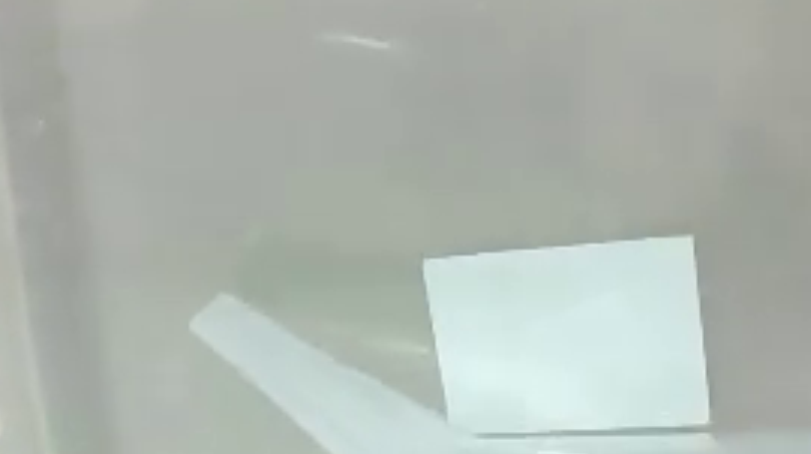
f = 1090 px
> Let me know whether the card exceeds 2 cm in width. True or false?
true
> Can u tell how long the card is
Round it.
About 5 cm, I think.
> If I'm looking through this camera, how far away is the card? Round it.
The card sits about 19 cm away.
